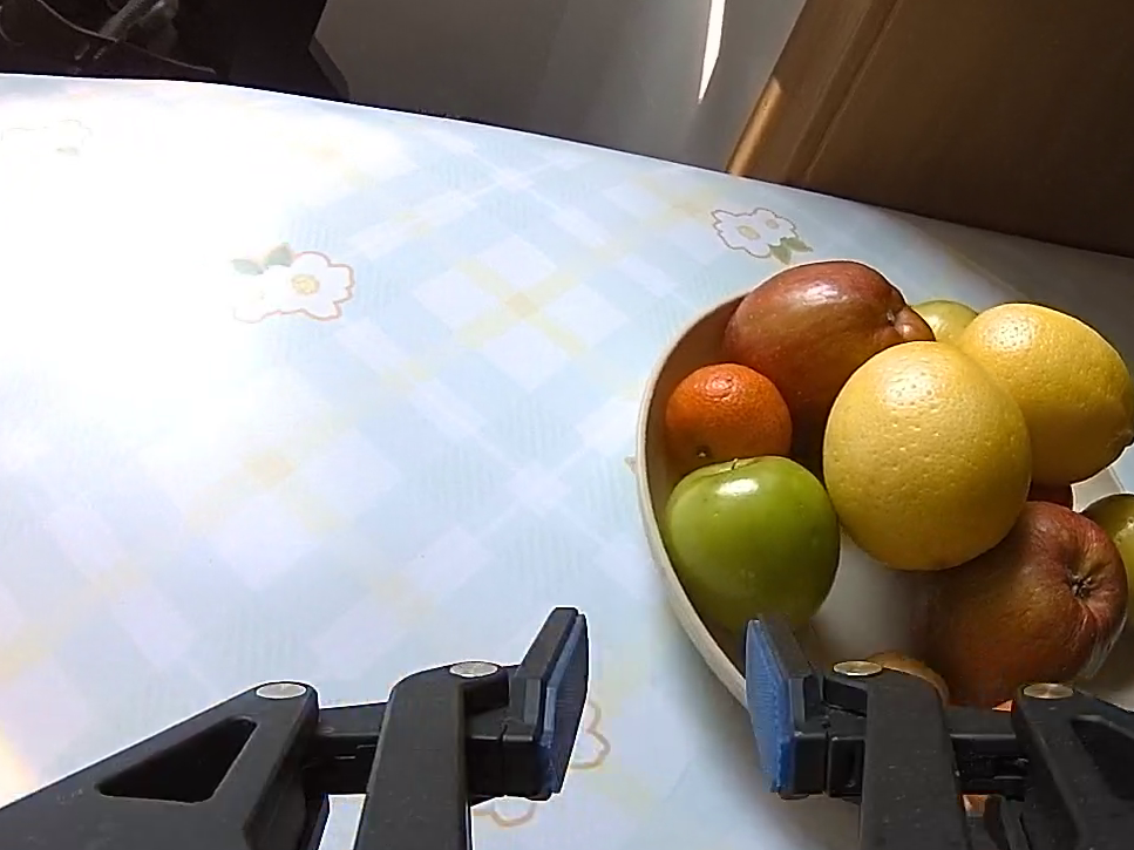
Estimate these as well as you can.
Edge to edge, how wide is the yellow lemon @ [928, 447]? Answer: 56 mm
